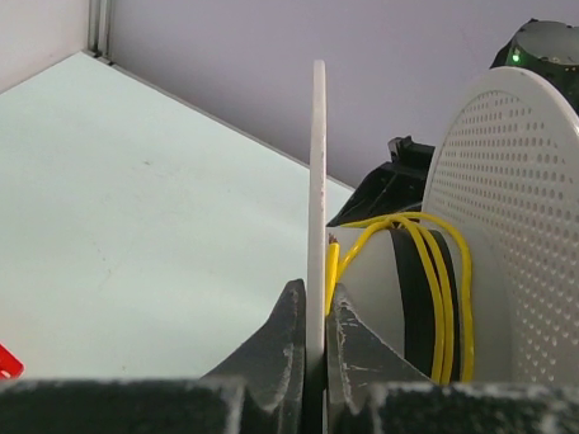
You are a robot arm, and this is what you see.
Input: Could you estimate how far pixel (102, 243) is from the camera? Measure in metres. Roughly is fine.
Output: Estimated at 0.65 metres.
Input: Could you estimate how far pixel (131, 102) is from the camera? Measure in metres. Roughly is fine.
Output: Estimated at 0.86 metres.
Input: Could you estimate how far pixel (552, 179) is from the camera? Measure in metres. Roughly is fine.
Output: Estimated at 0.13 metres.
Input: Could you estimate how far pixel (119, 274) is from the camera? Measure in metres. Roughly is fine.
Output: Estimated at 0.63 metres.
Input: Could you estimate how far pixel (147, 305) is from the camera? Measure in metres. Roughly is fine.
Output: Estimated at 0.61 metres.
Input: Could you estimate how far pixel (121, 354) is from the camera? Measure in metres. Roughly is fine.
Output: Estimated at 0.56 metres.
